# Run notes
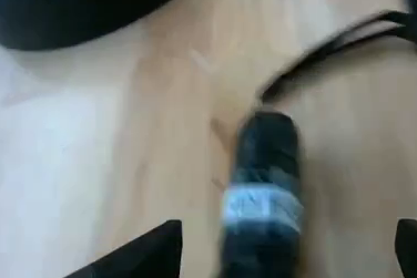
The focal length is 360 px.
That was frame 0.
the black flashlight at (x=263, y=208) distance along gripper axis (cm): 1.4
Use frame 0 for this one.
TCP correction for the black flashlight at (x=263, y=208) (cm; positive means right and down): [-0.8, -0.2]
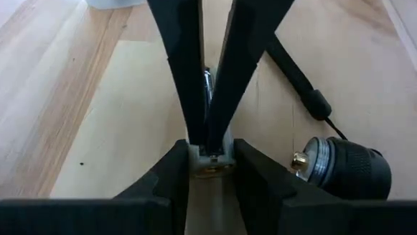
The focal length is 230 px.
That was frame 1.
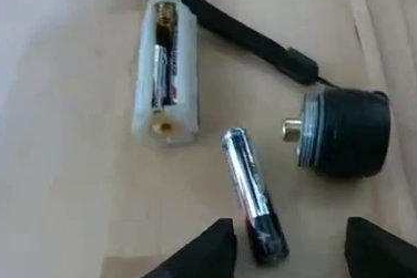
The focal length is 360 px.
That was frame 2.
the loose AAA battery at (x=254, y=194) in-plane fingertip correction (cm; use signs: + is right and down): [-1.1, -1.3]
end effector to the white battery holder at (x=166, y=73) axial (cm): 2.4
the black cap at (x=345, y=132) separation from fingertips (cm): 3.5
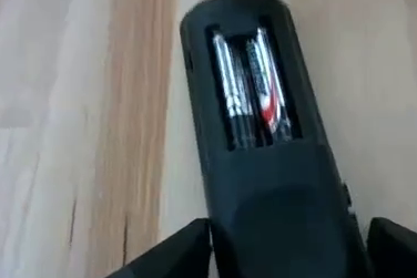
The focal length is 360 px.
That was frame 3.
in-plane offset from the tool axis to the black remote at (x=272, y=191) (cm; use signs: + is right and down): [-0.6, -1.9]
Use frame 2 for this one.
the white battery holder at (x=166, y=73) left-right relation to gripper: left
